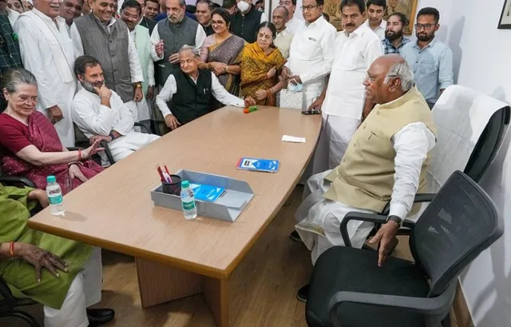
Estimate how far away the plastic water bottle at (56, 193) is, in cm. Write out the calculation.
Endpoints: (50, 175), (59, 215)
Real span ≈ 15.4 cm
Span in pixels = √((59 - 50)² + (215 - 175)²) = 41 px
Focal length ≈ 350 px
Distance from the camera = focal length × real span / span in pixels = 350 × 15.4 / 41 = 131.5 cm
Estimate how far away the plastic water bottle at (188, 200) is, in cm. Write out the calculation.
Endpoints: (185, 180), (190, 220)
Real span ≈ 14.1 cm
Span in pixels = √((190 - 185)² + (220 - 180)²) = 40 px
Distance from the camera = focal length × real span / span in pixels = 350 × 14.1 / 40 = 123.4 cm
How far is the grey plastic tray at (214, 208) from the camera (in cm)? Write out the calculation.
Endpoints: (158, 186), (247, 204)
Real span ≈ 35.2 cm
Span in pixels = √((247 - 158)² + (204 - 186)²) = 91 px
Distance from the camera = focal length × real span / span in pixels = 350 × 35.2 / 91 = 135.4 cm
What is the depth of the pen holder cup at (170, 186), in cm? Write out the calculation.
Endpoints: (172, 174), (172, 194)
Real span ≈ 7.8 cm
Span in pixels = 194 - 174 = 20 px
Distance from the camera = focal length × real span / span in pixels = 350 × 7.8 / 20 = 136.5 cm
